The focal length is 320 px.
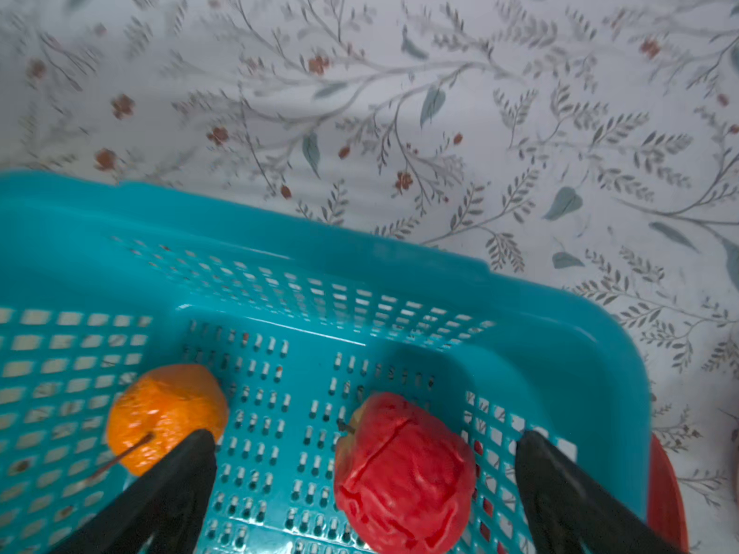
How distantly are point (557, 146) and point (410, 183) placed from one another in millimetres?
117

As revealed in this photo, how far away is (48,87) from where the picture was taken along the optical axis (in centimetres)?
22.9

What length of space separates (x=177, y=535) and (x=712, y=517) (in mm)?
311

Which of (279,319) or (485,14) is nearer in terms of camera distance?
(279,319)

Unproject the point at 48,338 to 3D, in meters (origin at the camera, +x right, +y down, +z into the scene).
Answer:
(-0.149, 0.027, 0.145)

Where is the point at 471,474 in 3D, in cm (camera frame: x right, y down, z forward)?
(4.9, 8.9, 15.5)

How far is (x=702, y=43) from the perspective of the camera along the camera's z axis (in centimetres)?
25.3

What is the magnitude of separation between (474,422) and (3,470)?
0.751 feet

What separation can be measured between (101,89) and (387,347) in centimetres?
27.9

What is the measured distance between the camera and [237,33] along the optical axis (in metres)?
0.24

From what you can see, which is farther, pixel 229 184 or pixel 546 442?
pixel 229 184

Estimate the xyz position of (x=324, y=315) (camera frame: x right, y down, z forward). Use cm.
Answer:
(-2.7, 2.1, 18.5)

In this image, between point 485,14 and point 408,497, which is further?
point 485,14

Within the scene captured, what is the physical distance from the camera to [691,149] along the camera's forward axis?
0.24 meters

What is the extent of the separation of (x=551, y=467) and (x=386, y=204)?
0.18 metres

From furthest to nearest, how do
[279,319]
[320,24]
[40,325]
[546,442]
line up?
[320,24]
[279,319]
[40,325]
[546,442]

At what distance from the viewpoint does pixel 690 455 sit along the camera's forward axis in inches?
8.41

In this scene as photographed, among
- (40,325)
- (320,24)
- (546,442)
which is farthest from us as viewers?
(320,24)

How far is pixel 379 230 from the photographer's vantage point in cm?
22.5

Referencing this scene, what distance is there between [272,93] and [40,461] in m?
0.25

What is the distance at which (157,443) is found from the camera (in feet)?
0.53

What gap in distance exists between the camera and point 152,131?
230 millimetres

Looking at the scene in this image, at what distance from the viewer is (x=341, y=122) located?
0.23 meters
